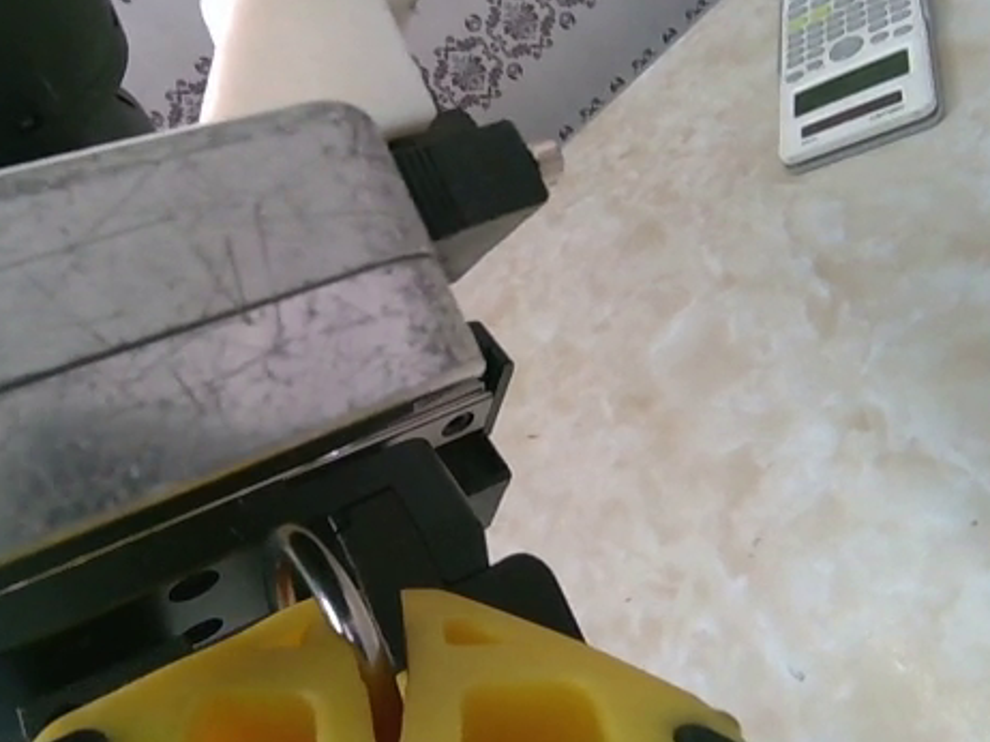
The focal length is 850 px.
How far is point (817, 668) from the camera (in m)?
0.31
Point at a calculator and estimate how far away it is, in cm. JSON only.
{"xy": [858, 61], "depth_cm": 46.9}
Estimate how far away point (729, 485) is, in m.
0.38
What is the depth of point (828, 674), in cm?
30.6
